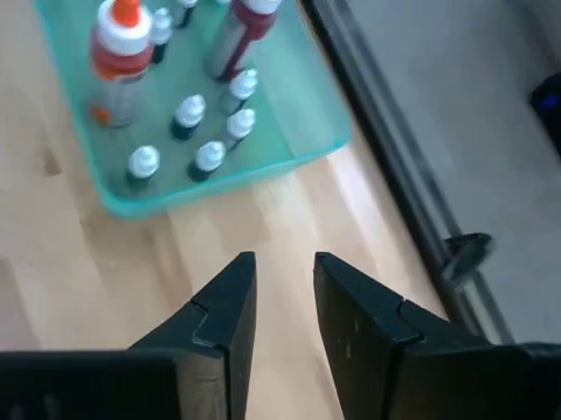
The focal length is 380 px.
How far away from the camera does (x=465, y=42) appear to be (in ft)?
7.192

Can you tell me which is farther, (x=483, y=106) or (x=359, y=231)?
(x=483, y=106)

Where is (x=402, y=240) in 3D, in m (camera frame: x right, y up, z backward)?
(0.116, -0.030, -0.372)

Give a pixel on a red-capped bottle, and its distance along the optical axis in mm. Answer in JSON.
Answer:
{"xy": [118, 53], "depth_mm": 204}

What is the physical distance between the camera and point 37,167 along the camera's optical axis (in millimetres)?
246

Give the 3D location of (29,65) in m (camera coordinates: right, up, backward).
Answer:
(-0.181, 0.104, -0.261)

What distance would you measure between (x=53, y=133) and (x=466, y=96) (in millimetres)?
2184

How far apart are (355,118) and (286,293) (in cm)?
19.5

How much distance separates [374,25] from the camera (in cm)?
188.0

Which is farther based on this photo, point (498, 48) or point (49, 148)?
point (498, 48)

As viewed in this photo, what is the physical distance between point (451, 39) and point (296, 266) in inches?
89.68

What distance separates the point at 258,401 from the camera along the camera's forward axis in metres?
0.267

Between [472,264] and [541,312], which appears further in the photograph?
[541,312]

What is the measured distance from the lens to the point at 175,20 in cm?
32.2

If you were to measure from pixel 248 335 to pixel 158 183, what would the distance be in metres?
0.221

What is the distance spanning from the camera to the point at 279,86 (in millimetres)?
343

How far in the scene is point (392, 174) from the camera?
37.7 cm

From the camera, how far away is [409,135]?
5.757 ft
